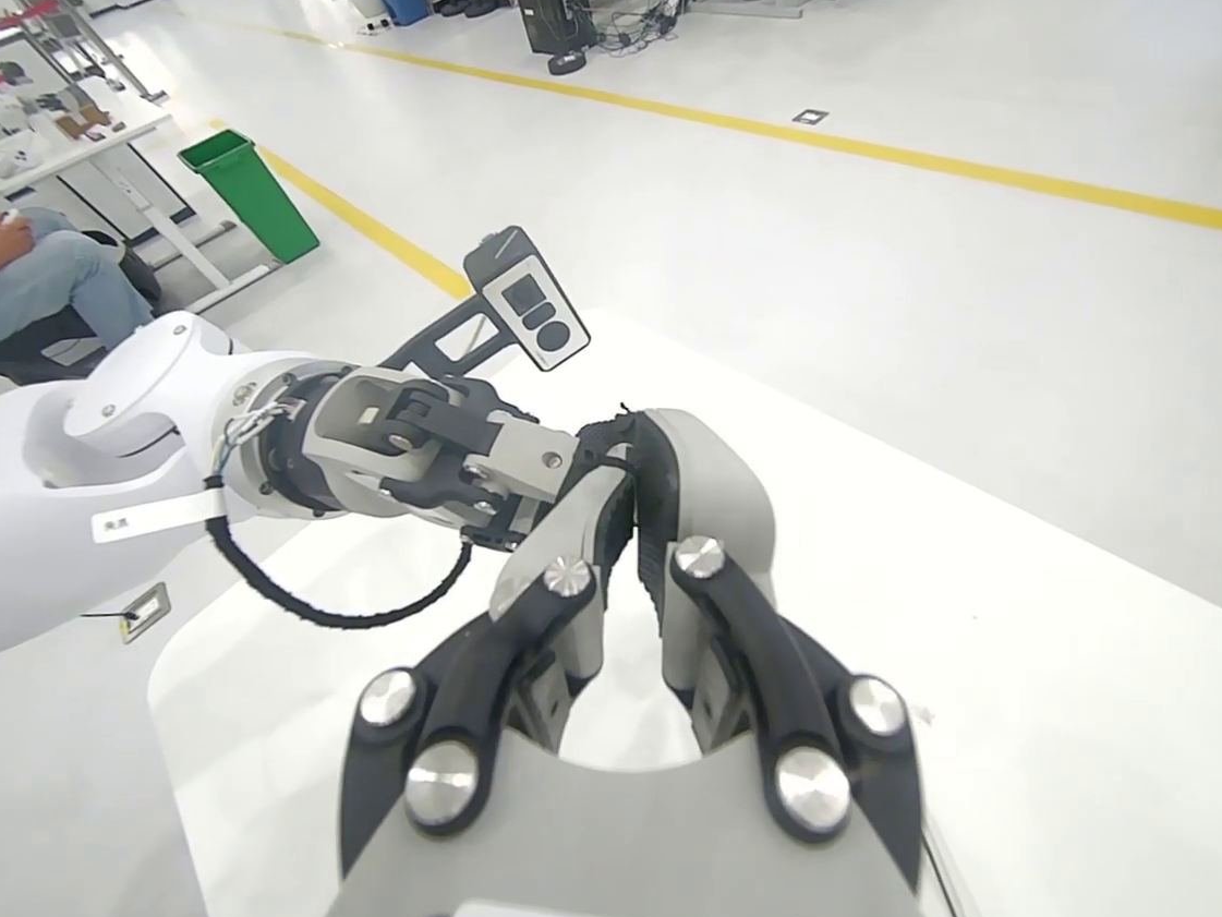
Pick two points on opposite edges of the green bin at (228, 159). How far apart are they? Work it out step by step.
Physical size ≈ 23.2 cm
Edge pixels: (235, 212), (273, 175)
Size in pixels = sqrt((273 - 235)^2 + (212 - 175)^2) = 53 px
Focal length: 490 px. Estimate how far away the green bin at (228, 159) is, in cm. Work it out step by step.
Depth = focal length * physical size / size in pixels = 490 * 23.2 / 53 = 214.5 cm
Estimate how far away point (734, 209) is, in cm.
191.5
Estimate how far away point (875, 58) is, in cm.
238.4
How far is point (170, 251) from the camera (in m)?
2.631
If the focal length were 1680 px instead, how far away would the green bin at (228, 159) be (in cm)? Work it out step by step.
Depth = focal length * physical size / size in pixels = 1680 * 23.2 / 53 = 735.4 cm
